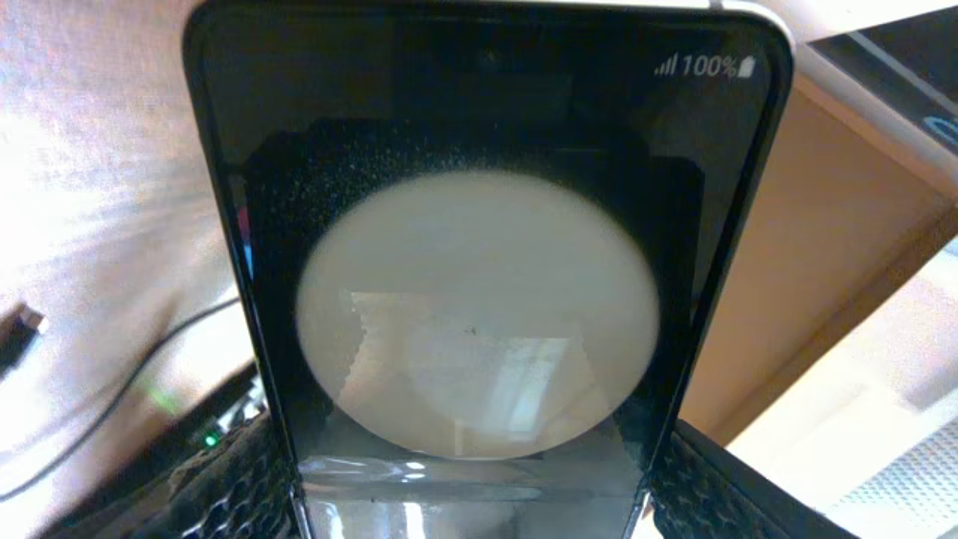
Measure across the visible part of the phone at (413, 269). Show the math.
True size ~ 7.3 cm
Opposite edges: (234, 269), (726, 269)
Size in the image = 726 - 234 = 492 px
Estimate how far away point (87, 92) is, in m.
0.171
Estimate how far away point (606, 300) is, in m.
0.074
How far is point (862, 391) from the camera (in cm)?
251.8
